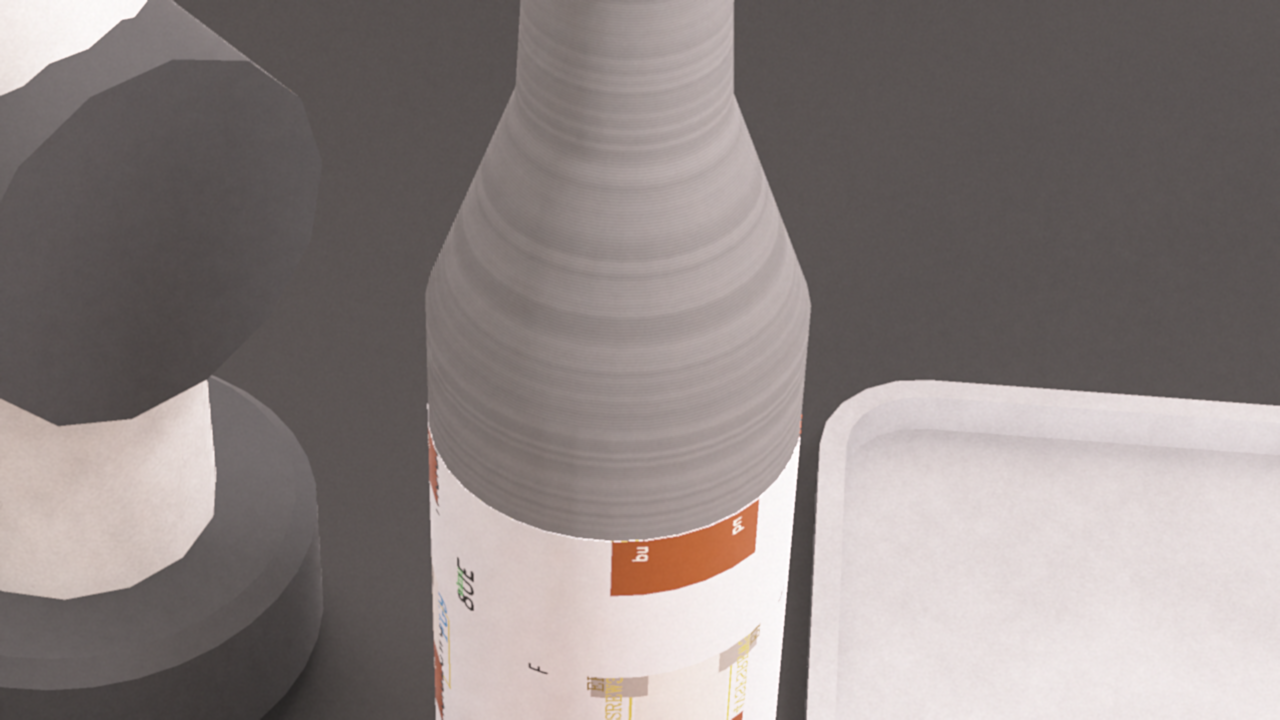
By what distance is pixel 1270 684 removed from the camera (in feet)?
1.887

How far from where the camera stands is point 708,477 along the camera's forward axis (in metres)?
0.438

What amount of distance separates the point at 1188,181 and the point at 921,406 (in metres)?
0.120

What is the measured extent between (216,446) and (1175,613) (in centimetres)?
19.7

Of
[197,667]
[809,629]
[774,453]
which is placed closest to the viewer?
[774,453]

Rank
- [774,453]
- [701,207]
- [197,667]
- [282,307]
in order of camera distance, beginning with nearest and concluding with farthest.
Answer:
[701,207]
[774,453]
[197,667]
[282,307]

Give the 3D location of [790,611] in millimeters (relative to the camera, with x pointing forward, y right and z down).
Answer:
(591, 31, 51)

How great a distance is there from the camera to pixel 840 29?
748mm

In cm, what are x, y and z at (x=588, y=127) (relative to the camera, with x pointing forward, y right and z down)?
(40.9, -0.7, -3.3)

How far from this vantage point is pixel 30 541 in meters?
0.530

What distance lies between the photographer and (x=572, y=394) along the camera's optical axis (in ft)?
1.395

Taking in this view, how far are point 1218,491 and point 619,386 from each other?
23.2cm

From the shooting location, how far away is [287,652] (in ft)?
1.835

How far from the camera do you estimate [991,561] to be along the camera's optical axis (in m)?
0.599

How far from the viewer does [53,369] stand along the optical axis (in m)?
0.481

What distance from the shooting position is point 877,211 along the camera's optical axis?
2.268 ft

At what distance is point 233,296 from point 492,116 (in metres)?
0.222

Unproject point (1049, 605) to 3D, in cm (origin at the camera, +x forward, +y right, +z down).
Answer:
(59.0, 8.4, 5.0)

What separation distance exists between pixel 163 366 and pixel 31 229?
0.152ft

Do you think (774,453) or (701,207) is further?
(774,453)

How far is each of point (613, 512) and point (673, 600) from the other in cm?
2.3

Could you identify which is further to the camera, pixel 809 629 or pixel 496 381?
pixel 809 629
